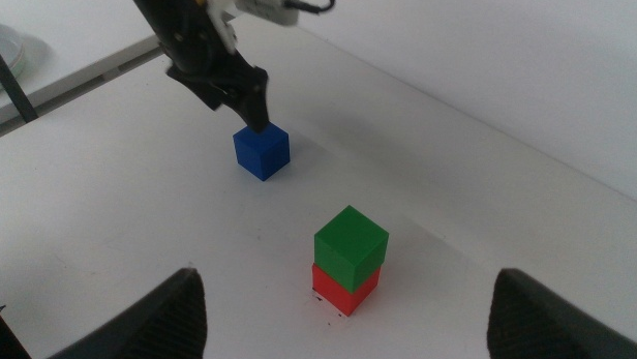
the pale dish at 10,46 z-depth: 75.1 cm
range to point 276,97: 69.4 cm
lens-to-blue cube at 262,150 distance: 56.1 cm
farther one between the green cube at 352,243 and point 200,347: the green cube at 352,243
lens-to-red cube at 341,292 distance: 45.9 cm
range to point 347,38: 76.8 cm
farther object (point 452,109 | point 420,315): point 452,109
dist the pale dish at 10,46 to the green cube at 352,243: 67.3 cm
